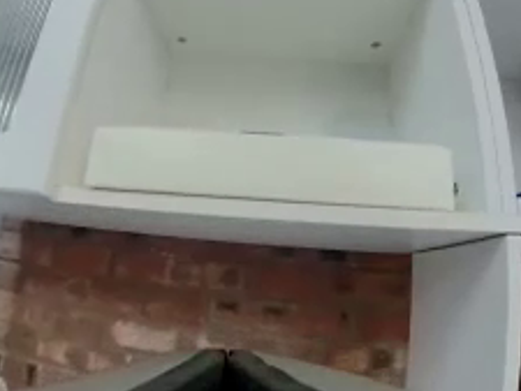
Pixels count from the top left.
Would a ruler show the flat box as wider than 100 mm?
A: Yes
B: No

B

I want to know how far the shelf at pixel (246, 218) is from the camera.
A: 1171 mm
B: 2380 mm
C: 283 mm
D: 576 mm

C

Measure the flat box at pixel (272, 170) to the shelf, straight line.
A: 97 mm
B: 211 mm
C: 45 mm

C

